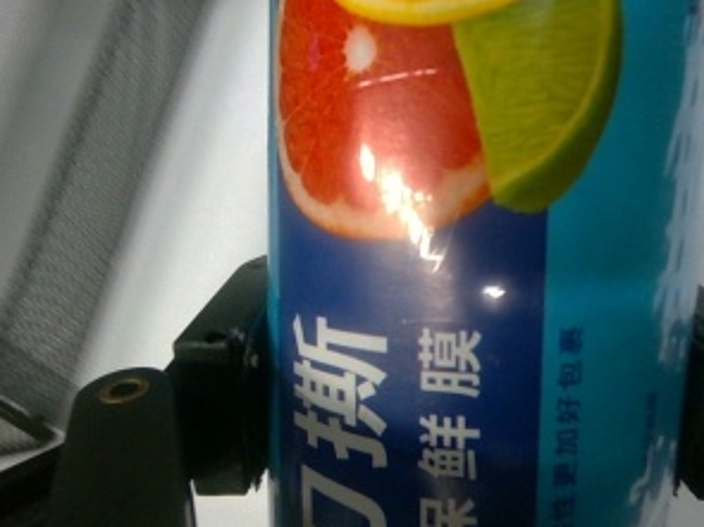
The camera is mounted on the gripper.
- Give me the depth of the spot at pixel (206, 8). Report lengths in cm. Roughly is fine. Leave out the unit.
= 32
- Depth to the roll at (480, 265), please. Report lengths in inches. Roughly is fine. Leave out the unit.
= 2
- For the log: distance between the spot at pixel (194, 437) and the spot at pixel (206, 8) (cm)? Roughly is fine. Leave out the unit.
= 31
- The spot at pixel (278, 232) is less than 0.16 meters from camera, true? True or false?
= True
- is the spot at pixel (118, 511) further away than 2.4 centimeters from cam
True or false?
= True
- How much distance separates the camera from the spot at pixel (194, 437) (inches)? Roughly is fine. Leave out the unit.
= 3
